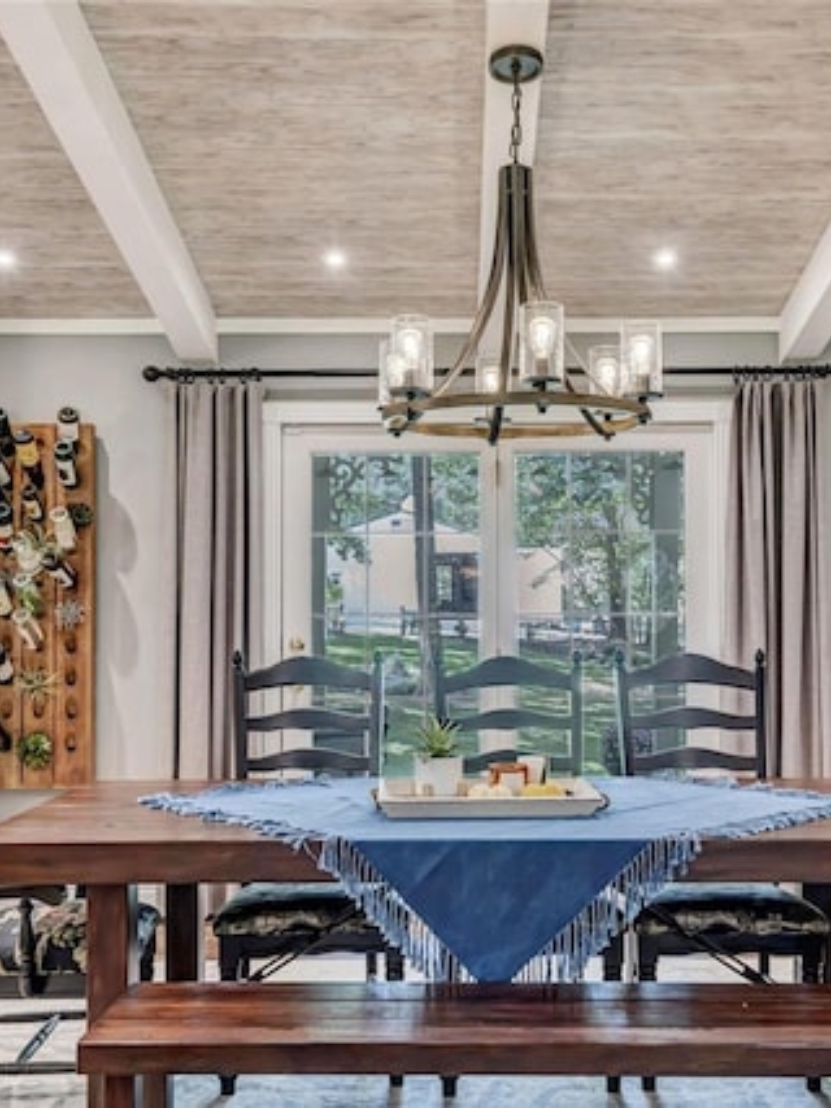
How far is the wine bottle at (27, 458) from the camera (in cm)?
492.2
